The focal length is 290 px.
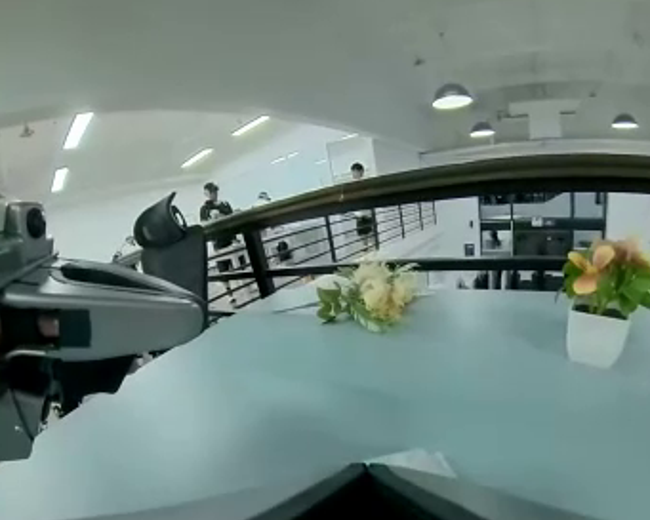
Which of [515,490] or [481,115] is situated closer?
[515,490]

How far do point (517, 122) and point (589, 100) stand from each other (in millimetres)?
1453

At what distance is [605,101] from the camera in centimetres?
362.9

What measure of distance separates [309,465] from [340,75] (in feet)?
14.430

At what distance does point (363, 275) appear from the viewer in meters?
0.506

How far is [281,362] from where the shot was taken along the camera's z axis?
0.405m

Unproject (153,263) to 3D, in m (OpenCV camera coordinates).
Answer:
(-0.734, -0.008, 1.194)

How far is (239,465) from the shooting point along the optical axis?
22.0 cm

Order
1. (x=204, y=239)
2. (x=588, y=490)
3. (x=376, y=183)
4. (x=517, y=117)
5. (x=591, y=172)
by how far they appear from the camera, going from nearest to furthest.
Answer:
1. (x=588, y=490)
2. (x=591, y=172)
3. (x=376, y=183)
4. (x=204, y=239)
5. (x=517, y=117)

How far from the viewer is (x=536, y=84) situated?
4179mm

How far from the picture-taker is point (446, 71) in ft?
13.746

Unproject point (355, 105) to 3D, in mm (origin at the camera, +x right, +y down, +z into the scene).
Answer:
(387, -2285, 4170)

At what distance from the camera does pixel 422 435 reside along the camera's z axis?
20.8cm

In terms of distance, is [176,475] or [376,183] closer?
[176,475]

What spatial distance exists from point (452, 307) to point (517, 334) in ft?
0.474

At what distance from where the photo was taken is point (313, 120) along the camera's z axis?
3817mm

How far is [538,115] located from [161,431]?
6.537 metres

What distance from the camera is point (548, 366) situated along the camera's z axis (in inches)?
9.77

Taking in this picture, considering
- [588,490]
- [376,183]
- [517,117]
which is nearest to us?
[588,490]

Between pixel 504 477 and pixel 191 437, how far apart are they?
1.035 feet

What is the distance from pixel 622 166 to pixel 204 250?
1.165m

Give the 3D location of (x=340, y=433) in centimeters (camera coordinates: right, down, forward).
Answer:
(1.0, 16.0, 23.7)

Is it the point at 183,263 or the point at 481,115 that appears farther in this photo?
the point at 481,115
